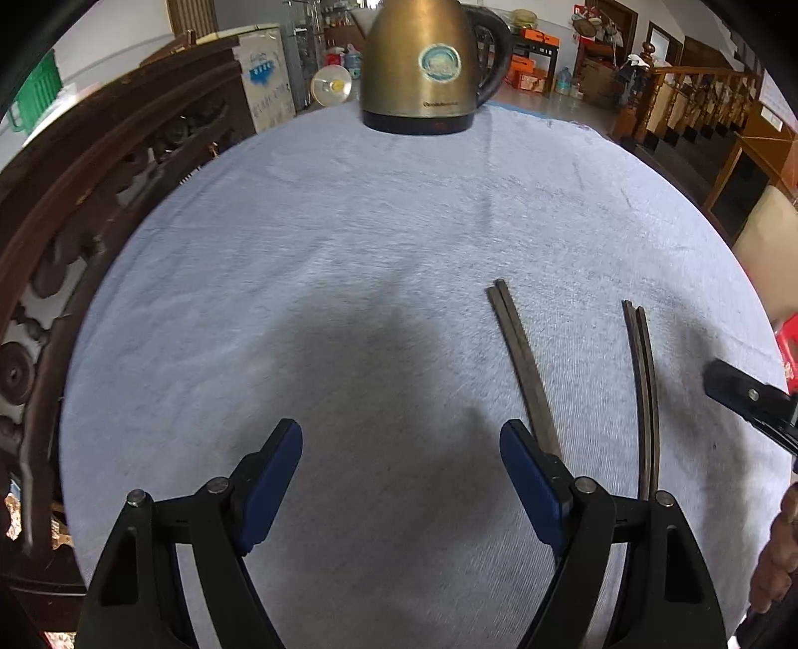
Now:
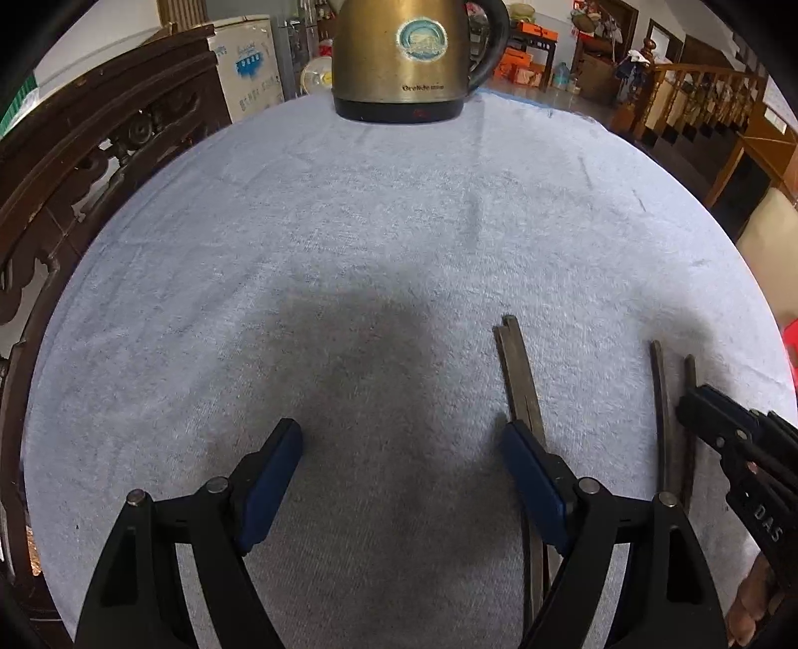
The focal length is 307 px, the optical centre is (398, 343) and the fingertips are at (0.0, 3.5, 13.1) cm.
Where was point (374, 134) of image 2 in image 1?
[400, 143]
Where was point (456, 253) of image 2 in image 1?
[474, 236]
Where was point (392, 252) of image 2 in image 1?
[426, 235]
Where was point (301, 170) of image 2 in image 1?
[343, 172]
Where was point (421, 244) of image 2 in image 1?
[448, 230]
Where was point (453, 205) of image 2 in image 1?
[469, 201]
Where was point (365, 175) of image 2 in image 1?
[398, 177]
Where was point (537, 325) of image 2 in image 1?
[537, 286]
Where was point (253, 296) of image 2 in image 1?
[320, 265]
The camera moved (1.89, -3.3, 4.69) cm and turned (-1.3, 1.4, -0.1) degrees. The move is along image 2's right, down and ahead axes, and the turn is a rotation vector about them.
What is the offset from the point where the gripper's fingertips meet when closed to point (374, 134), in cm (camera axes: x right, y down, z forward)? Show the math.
Match in image 1: (400, 143)
Lens distortion: too large to triangulate
Depth ≈ 24.3 cm
Right of the camera ≈ -2.3 cm
Down from the camera ≈ -20.0 cm
From the fingertips = (right, down, depth) − fingertips = (-2.3, -20.0, 24.3) − (0.0, 3.5, 13.1) = (-2.3, -23.5, 11.2) cm
Between the fingers? no
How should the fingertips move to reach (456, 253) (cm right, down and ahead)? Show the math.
Match in image 1: (474, 236)
Lens distortion: too large to triangulate
Depth ≈ 16.4 cm
Right of the camera ≈ 3.3 cm
Down from the camera ≈ -5.0 cm
From the fingertips = (right, down, depth) − fingertips = (3.3, -5.0, 16.4) − (0.0, 3.5, 13.1) = (3.3, -8.5, 3.3) cm
Between the fingers? no
